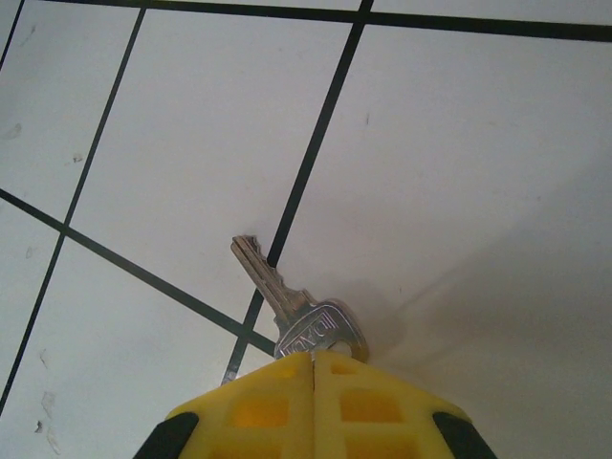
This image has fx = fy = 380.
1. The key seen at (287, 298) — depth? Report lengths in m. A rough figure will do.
0.11 m
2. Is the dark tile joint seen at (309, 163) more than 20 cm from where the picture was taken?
No
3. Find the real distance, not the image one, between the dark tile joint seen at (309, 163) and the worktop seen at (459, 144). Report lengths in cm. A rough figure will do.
4 cm
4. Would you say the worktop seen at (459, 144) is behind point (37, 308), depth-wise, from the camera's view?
No
